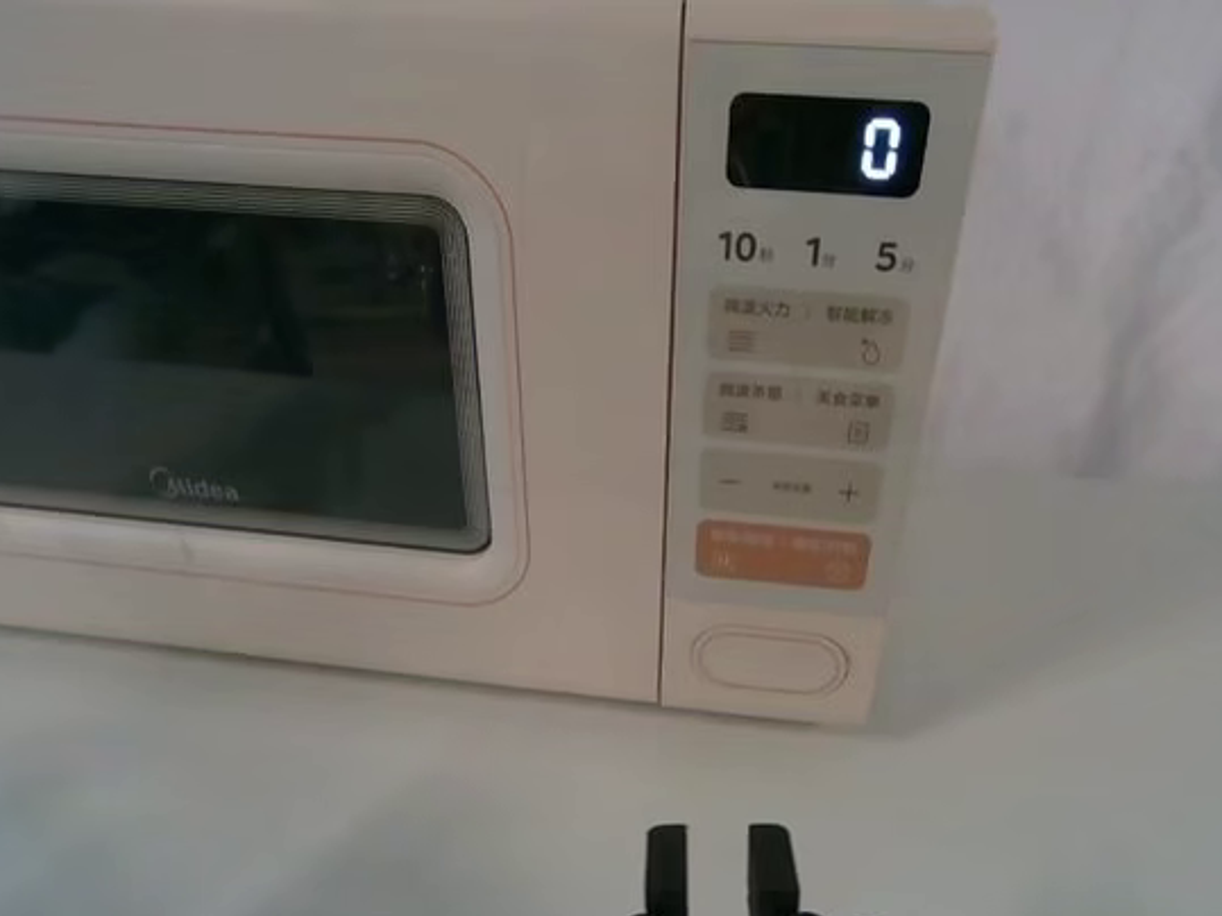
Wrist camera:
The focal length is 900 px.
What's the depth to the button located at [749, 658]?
0.331 m from the camera.
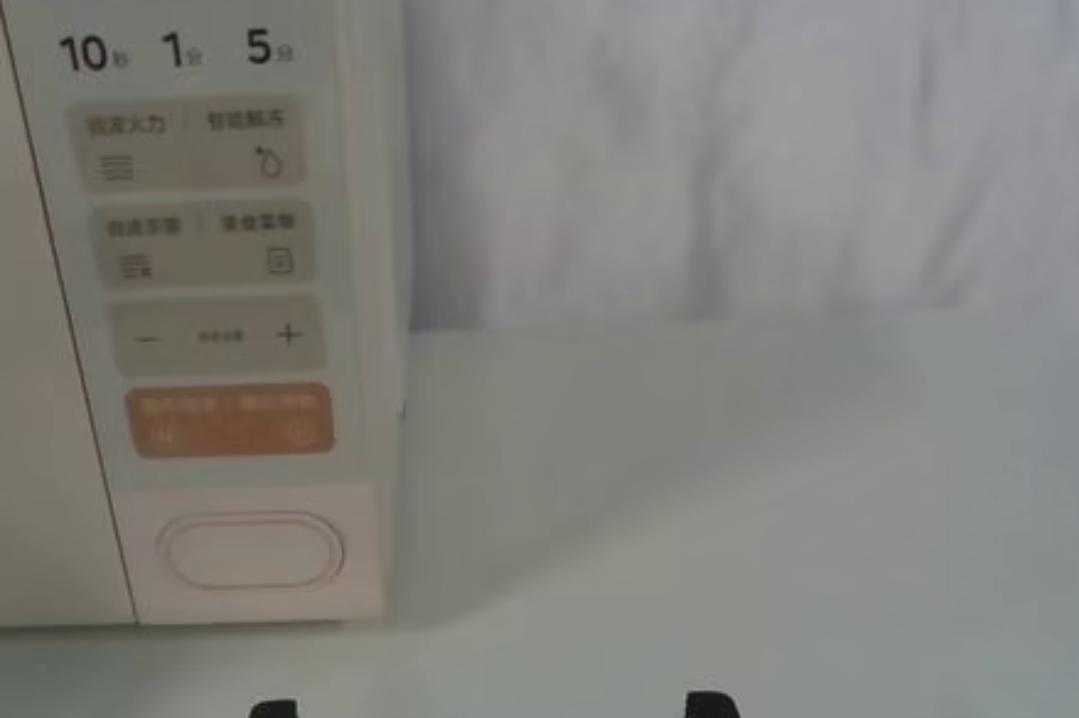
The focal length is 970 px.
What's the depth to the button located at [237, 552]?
0.299 m from the camera.
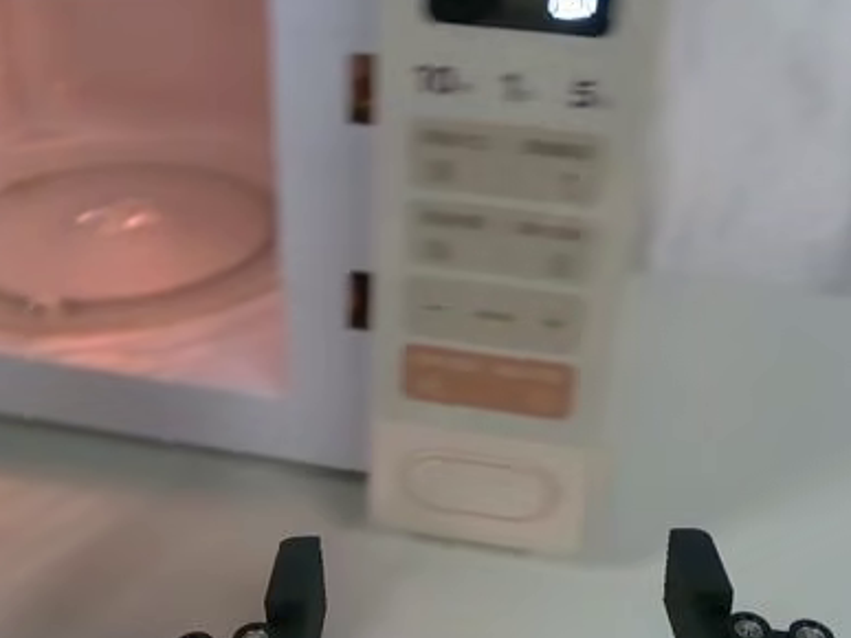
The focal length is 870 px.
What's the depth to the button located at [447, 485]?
0.316 m from the camera.
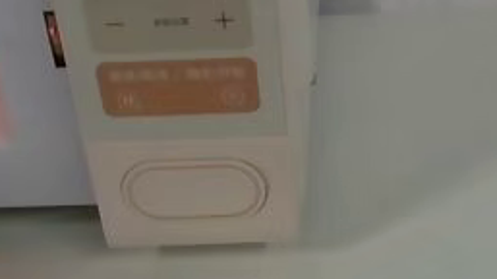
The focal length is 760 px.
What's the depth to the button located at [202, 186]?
0.301 m from the camera.
